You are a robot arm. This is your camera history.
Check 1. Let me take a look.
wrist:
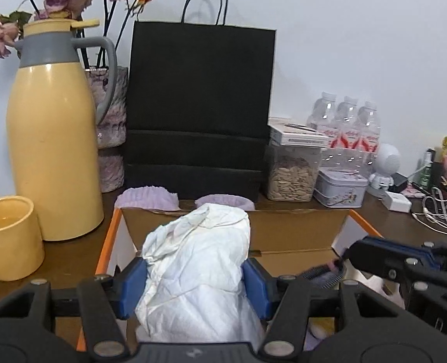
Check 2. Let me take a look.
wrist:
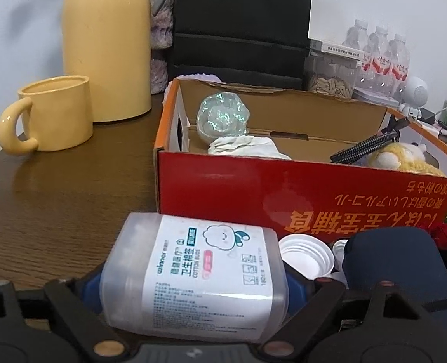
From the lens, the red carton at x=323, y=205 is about 18.5 cm away.
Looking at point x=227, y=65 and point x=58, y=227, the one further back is point x=227, y=65.
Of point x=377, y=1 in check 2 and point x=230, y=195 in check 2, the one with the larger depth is point x=377, y=1 in check 2.
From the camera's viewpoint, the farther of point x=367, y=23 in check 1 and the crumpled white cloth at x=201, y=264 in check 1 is point x=367, y=23 in check 1.
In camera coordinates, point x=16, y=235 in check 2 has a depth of 17.8 cm.
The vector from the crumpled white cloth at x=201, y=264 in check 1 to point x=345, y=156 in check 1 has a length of 57.4 cm.
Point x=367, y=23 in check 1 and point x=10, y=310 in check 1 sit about 77.2 cm from each other.
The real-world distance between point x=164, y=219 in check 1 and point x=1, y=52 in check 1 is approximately 35.2 cm.
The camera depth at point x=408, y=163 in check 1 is 70.9 cm.
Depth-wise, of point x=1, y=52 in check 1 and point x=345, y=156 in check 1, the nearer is point x=1, y=52 in check 1.
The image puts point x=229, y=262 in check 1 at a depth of 14.0 cm.
